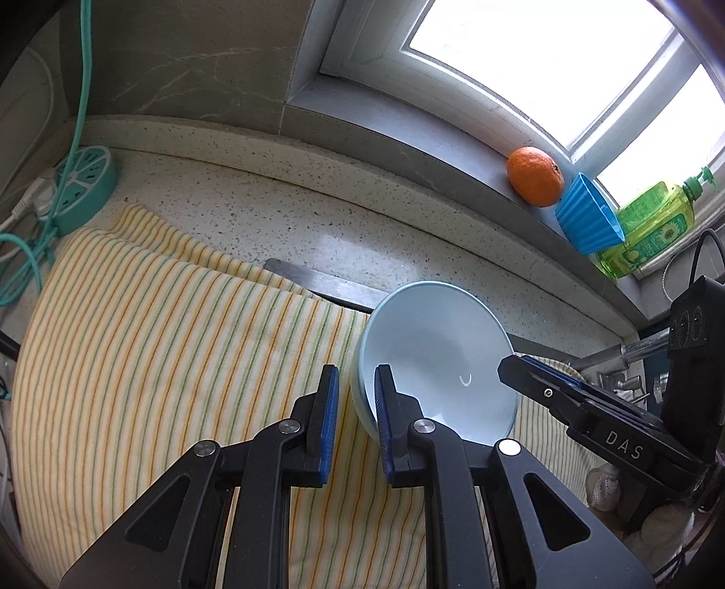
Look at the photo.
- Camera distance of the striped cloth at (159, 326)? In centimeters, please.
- Around 14.8 centimetres.
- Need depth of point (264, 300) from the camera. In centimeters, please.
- I'd estimate 18.1 centimetres.
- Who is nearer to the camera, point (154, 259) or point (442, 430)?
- Going with point (442, 430).
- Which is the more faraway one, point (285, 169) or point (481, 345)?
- Point (285, 169) is further away.
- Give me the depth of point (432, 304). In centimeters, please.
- Estimated at 15.9 centimetres.
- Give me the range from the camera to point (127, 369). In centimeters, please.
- Close to 12.7 centimetres.
